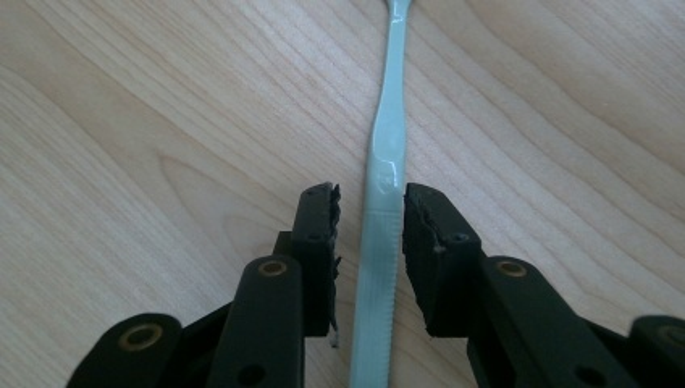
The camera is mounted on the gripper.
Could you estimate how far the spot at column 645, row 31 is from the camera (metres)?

approx. 0.123m

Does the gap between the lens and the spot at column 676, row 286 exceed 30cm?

nope

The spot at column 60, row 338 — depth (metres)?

approx. 0.120m

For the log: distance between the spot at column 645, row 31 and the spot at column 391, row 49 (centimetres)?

approx. 8.9cm

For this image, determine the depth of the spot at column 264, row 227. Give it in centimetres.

approx. 12.1cm

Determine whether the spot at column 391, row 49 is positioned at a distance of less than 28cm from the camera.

yep

